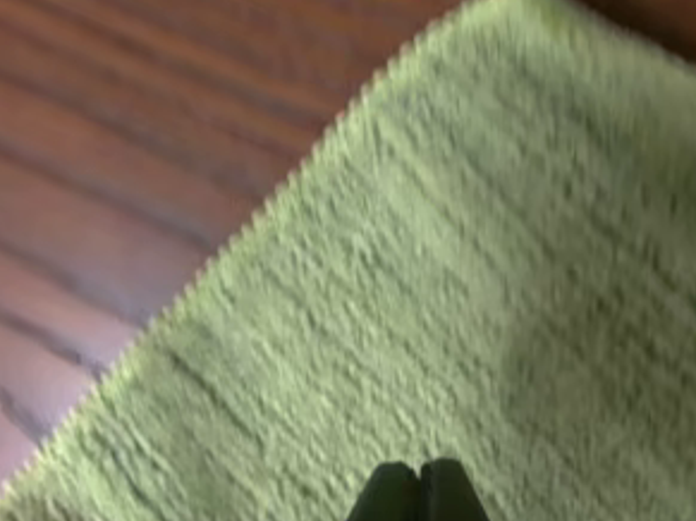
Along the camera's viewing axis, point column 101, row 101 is 13.7 cm out.
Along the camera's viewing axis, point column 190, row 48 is 13.3 cm out.
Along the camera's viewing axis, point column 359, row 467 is 12.9 cm out.
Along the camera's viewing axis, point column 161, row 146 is 13.6 cm out.
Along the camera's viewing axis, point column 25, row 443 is 14.7 cm out.
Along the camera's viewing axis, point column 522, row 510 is 12.3 cm out.
